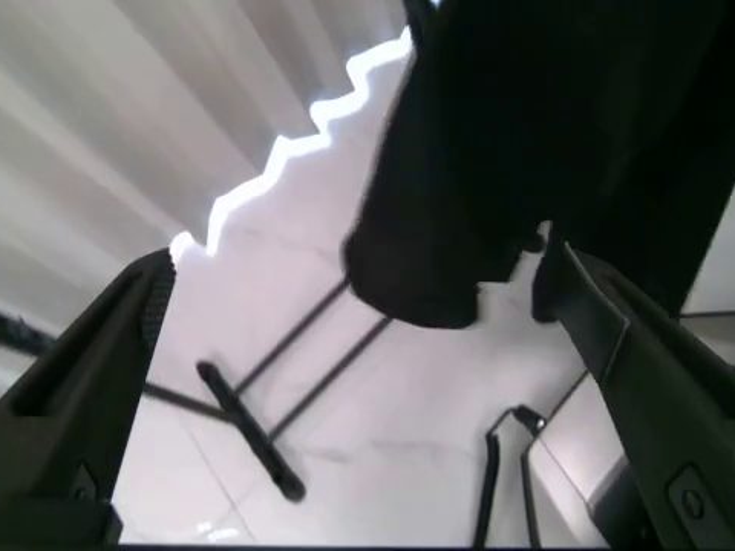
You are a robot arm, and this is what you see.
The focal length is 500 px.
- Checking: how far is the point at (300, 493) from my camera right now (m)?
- approximately 0.961 metres
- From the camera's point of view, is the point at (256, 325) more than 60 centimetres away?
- yep
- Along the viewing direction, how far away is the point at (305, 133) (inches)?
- approximately 54.1 inches
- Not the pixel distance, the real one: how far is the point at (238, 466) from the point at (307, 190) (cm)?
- approximately 69.4 centimetres
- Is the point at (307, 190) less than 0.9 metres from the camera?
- nope
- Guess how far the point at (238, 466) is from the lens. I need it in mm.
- approximately 1031 millimetres
